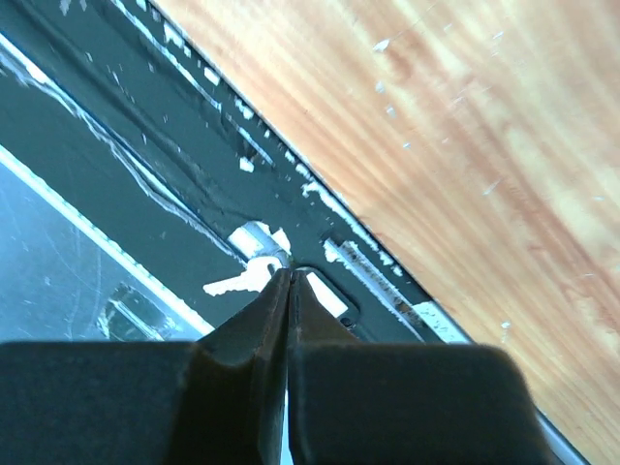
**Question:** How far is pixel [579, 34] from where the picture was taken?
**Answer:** I'd say 135 mm.

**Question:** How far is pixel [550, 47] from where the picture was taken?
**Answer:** I'd say 138 mm.

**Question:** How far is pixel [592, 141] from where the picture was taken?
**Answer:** I'd say 150 mm.

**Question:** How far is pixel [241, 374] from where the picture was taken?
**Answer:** I'd say 44 mm.

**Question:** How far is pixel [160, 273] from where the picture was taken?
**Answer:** I'd say 225 mm.

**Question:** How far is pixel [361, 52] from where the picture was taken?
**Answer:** I'd say 152 mm.

